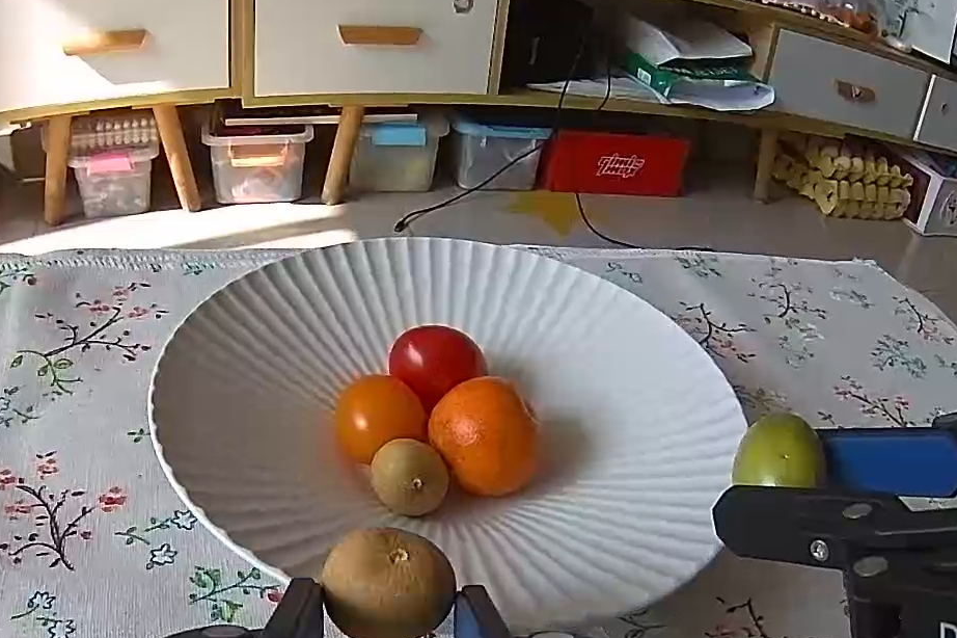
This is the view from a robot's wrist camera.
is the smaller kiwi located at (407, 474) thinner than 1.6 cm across No
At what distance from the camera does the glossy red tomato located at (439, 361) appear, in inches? 10.9 in
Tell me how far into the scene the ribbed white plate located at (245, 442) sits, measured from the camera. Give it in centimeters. 25.4 cm
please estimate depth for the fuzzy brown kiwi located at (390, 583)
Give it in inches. 5.7 in
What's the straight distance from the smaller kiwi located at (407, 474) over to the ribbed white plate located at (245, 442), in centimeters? 5.5 cm
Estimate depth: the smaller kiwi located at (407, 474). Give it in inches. 9.6 in
